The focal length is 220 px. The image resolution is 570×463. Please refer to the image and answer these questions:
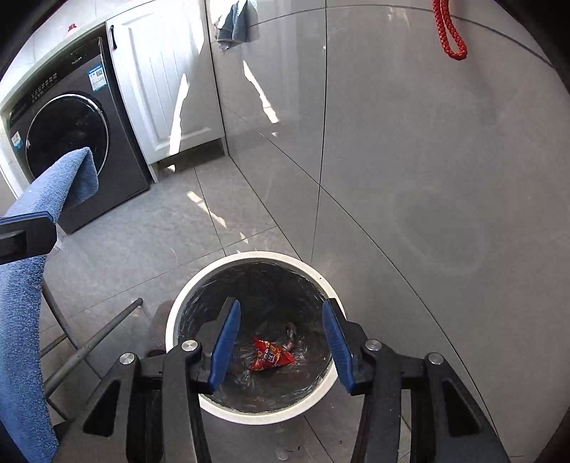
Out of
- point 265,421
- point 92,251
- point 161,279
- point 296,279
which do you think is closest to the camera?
point 265,421

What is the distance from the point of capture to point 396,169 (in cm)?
20.2

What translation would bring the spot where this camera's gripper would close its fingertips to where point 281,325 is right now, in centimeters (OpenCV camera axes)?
(-0.1, 12.3, 30.7)

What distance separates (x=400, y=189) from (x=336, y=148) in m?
0.12

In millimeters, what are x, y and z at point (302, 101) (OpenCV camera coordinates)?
(34, -236, 295)

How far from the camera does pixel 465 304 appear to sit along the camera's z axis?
0.548 ft

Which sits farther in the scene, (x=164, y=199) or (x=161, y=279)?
(x=164, y=199)

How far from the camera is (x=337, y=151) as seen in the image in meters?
0.28

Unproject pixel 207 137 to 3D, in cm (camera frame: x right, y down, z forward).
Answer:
(-34.7, -52.5, 90.4)

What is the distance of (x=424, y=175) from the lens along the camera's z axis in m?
0.17

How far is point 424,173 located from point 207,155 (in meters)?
1.11

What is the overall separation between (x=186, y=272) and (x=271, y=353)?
383 mm

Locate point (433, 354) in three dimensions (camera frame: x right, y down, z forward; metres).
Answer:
(0.061, 0.043, 0.065)

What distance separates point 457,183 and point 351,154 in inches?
5.98

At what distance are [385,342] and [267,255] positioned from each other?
0.28 meters

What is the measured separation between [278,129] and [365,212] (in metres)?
0.27

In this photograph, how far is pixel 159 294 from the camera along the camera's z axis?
1.926 ft

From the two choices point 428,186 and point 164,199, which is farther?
point 164,199

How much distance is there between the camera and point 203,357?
0.237 ft

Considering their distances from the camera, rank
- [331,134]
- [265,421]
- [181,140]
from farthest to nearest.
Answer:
[181,140]
[331,134]
[265,421]

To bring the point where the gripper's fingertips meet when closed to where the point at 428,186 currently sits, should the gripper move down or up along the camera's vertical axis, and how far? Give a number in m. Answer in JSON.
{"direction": "up", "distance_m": 0.096}

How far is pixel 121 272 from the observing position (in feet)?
2.08

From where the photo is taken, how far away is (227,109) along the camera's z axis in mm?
728

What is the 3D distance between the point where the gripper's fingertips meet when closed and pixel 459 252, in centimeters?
17.9

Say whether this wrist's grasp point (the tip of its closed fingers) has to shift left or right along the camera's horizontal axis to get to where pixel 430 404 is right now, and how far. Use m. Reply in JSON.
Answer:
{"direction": "right", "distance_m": 0.047}

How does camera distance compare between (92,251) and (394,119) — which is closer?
(394,119)

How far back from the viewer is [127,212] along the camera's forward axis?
0.82 meters
